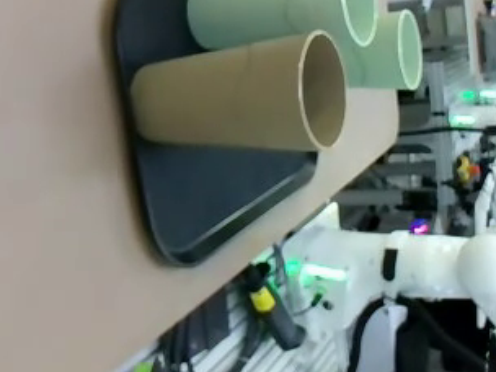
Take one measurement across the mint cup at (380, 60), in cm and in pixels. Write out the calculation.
Physical span ~ 7.5 cm
Edges: (380, 17), (380, 87)
Span in the image = 87 - 17 = 70 px
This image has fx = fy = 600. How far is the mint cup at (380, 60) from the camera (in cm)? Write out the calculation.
Depth = focal length * physical span / span in the image = 600 * 7.5 / 70 = 64.3 cm
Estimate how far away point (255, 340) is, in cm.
89.9
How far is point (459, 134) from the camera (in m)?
2.343
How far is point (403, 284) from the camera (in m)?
0.979
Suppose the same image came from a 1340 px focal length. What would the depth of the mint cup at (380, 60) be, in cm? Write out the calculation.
Depth = focal length * physical span / span in the image = 1340 * 7.5 / 70 = 143.6 cm
